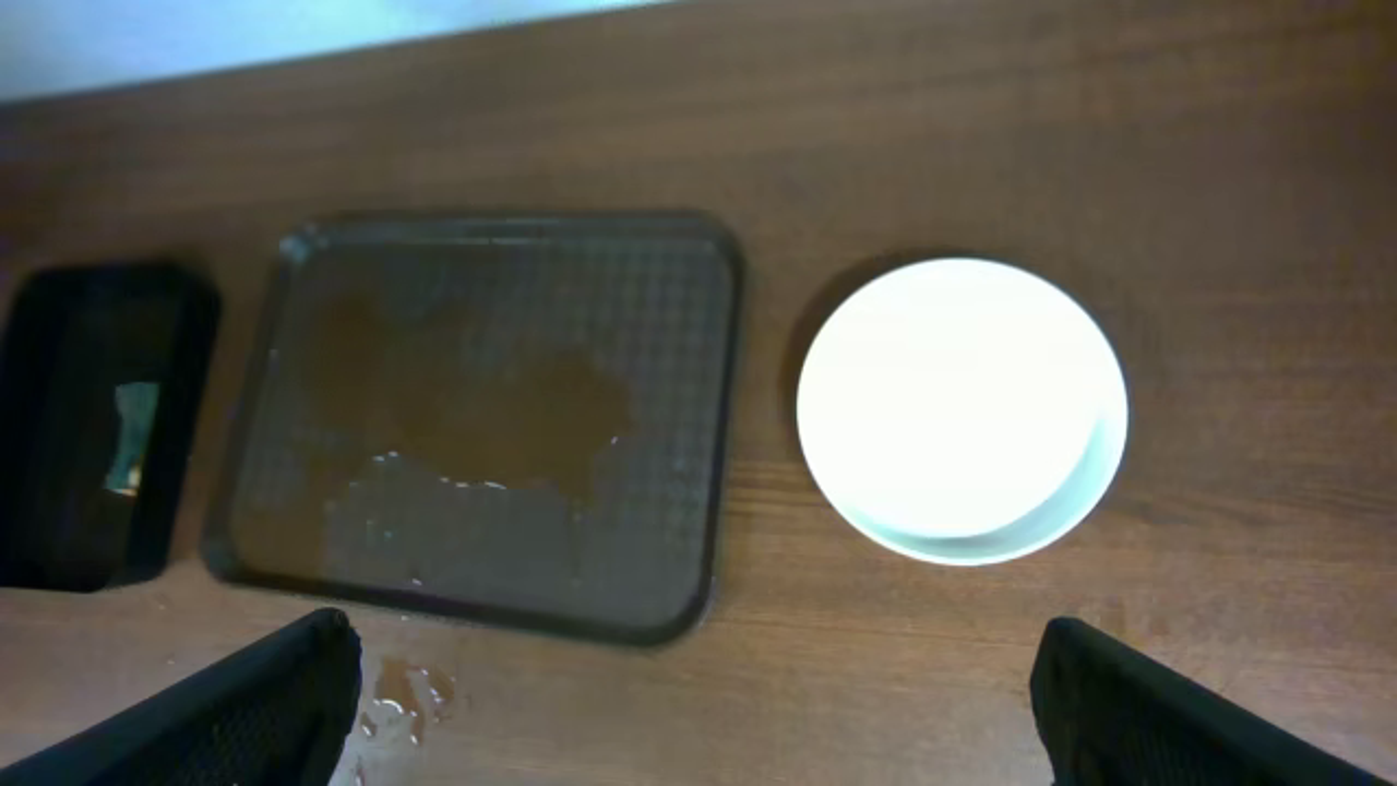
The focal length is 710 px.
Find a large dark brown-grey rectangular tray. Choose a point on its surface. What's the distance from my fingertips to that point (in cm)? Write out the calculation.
Where the fingertips would meet: pixel (690, 650), depth ≈ 9.5 cm
Large dark brown-grey rectangular tray: pixel (481, 415), depth ≈ 52.9 cm
Forward = object depth − fingertip depth = 52.9 − 9.5 = 43.4 cm
Right of the fingertips ≈ -15.7 cm
Down from the fingertips ≈ -1.6 cm
Total distance = √(forward² + right² + down²) = √(43.4² + (-15.7)² + (-1.6)²) = 46.2 cm
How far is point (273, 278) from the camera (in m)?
0.613
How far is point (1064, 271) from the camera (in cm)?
45.8
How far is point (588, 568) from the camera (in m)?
0.479
